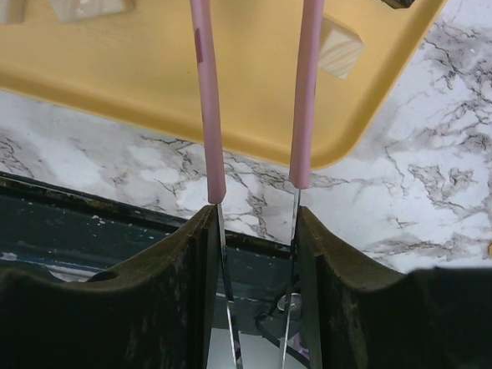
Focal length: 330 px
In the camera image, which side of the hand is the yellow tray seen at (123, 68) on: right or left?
left
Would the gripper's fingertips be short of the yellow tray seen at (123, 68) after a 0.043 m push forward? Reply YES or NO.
YES
